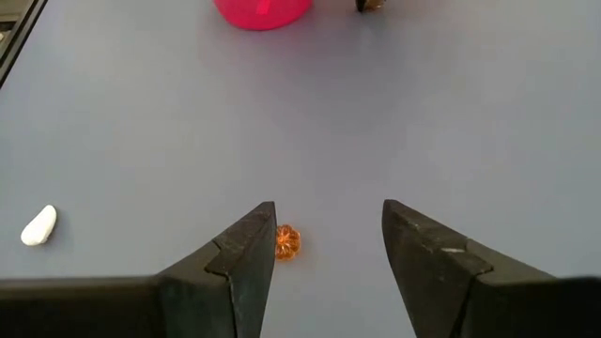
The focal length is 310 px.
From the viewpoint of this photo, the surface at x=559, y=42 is 265 millimeters away.
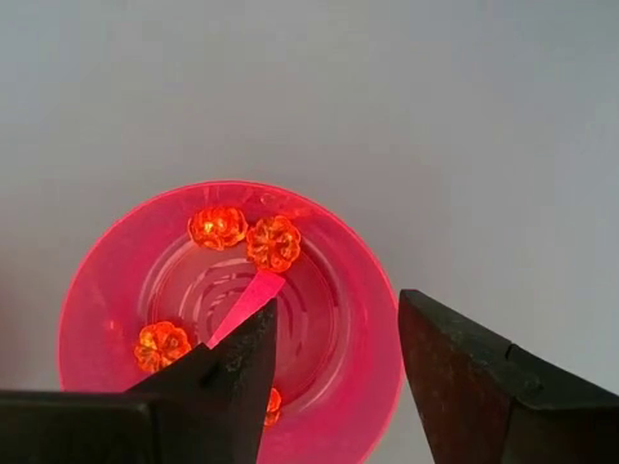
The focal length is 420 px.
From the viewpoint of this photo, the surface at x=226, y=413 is 57 millimeters away.
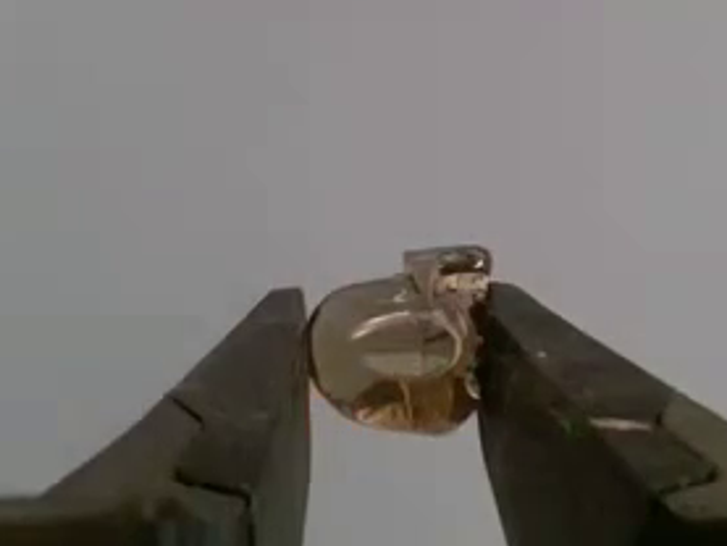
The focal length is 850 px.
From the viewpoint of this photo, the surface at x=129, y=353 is 191 millimeters away.
